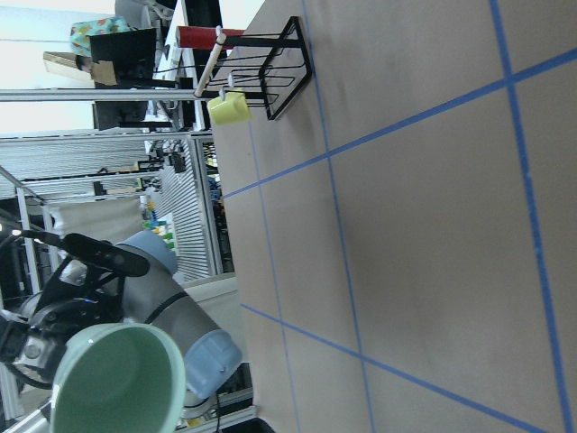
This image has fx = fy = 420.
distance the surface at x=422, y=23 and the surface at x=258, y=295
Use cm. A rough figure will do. 98 cm.
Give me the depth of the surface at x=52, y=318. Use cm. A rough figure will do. 38 cm.
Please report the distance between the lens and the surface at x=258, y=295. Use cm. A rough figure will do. 133 cm.
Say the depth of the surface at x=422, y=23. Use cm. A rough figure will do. 55 cm.
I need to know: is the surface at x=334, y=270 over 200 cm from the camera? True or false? False.
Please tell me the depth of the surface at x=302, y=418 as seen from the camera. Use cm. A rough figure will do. 113 cm.
